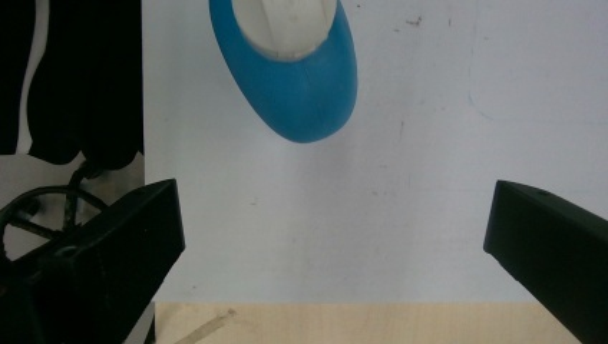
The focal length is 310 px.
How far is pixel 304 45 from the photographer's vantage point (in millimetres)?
99

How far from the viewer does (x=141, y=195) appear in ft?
0.265

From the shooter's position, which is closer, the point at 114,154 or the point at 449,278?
the point at 449,278

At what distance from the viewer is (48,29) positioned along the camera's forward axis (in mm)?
322

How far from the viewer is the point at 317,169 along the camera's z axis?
294 mm

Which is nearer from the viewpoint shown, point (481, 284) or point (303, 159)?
point (303, 159)

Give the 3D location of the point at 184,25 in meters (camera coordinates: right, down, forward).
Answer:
(-0.102, -0.126, 0.266)

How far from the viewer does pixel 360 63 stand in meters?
0.284

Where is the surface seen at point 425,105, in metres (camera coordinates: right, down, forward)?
(0.115, -0.063, 0.295)

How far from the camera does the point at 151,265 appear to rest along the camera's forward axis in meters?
0.077

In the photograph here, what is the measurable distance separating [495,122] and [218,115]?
26.6 centimetres

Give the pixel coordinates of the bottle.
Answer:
(296, 65)

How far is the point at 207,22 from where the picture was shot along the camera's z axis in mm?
267

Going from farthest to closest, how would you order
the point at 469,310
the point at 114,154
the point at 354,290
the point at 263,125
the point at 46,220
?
the point at 46,220 → the point at 114,154 → the point at 469,310 → the point at 354,290 → the point at 263,125

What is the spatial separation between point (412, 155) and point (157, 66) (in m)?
0.246

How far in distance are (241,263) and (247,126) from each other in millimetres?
130

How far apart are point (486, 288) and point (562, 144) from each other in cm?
16.8

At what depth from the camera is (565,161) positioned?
0.316m
